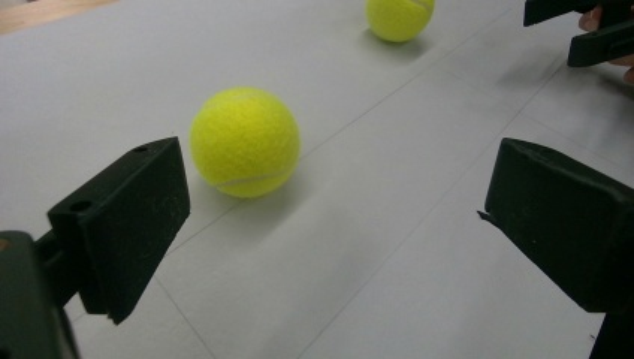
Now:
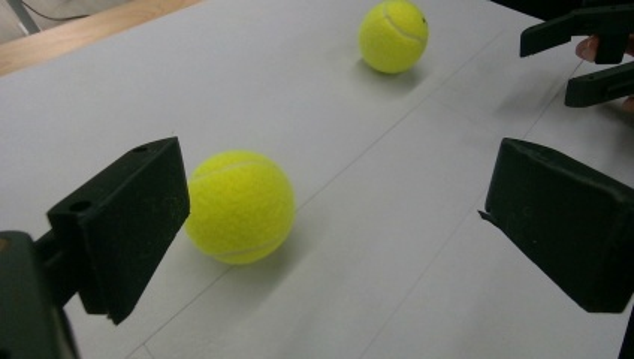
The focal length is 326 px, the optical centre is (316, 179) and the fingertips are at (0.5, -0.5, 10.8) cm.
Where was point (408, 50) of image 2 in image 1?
[415, 16]
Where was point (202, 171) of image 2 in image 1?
[212, 101]
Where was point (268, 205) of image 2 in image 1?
[275, 134]
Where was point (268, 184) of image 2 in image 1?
[275, 115]
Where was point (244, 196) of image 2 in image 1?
[252, 122]
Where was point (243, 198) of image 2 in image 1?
[251, 124]
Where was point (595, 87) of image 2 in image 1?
[598, 45]
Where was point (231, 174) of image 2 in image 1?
[240, 101]
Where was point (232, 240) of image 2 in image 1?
[239, 164]
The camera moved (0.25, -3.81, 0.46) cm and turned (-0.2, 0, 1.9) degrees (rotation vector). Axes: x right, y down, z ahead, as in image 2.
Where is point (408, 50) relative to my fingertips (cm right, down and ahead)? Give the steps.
Same point in image 1: (415, 16)
Lens distortion: small
Without the rotation = (415, 16) rotated by (0.2, 0, -1.9) degrees = (410, 11)
Disparity in y = 11 - 50 = -39 px
Pixels from centre = 11 - 179 = -168 px
Depth = (focal length · move down - pixels from centre · move ahead) / disparity = (326 · (-3.81) - (-168) · 0.46) / (-39) = (-1242.06 - (-77.28)) / (-39) = -1164.78 / (-39) = 29.9 cm
Right of the camera ≈ 8.6 cm
Down from the camera ≈ -12.0 cm
Offset = (right, down, depth) - fingertips = (8.6, -12.0, 29.9) - (0.5, -0.5, 10.8) = (8.1, -11.5, 19.1) cm
Would the fingertips close on that exact spot? no
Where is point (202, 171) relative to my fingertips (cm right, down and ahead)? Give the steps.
Same point in image 1: (212, 101)
Lens distortion: small
Without the rotation = (212, 101) rotated by (0.2, 0, -1.9) degrees = (209, 103)
Disparity in y = 103 - 171 = -68 px
Pixels from centre = 103 - 179 = -76 px
Depth = (focal length · move down - pixels from centre · move ahead) / disparity = (326 · (-3.81) - (-76) · 0.46) / (-68) = (-1242.06 - (-34.96)) / (-68) = -1207.1 / (-68) = 17.8 cm
Right of the camera = (x - centre x) · depth / focal length = (202 - 316) · 17.8 / 326 = -6.2 cm
Down from the camera = (y - centre y) · depth / focal length = (171 - 179) · 17.8 / 326 = -0.4 cm
Offset = (right, down, depth) - fingertips = (-6.2, -0.4, 17.8) - (0.5, -0.5, 10.8) = (-6.7, 0.1, 7.0) cm
Would the fingertips close on that exact spot? no
